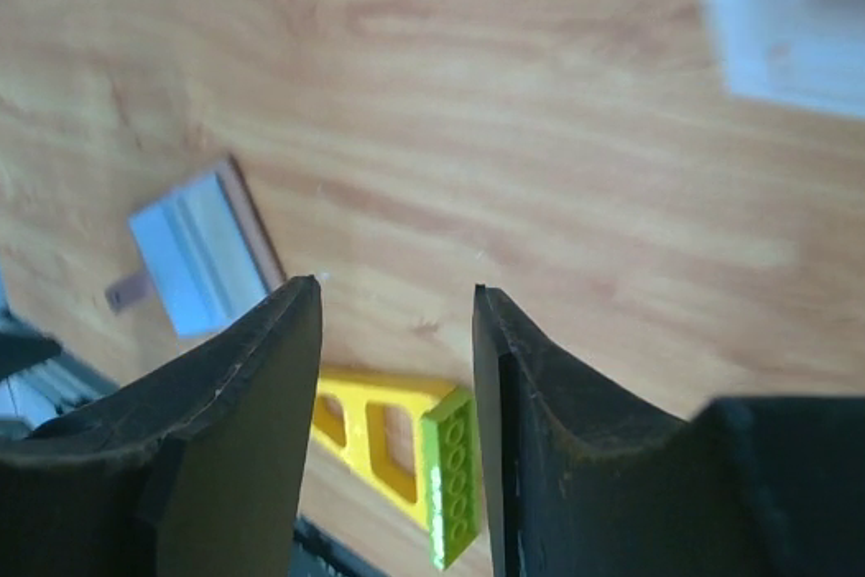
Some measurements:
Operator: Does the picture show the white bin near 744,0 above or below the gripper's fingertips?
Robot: The white bin near 744,0 appears above the gripper's fingertips in the picture.
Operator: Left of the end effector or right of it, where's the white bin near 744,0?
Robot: Hmm, right.
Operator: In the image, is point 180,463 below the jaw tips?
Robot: Yes.
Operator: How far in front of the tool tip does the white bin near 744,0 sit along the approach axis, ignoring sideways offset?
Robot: About 62 millimetres along the axis.
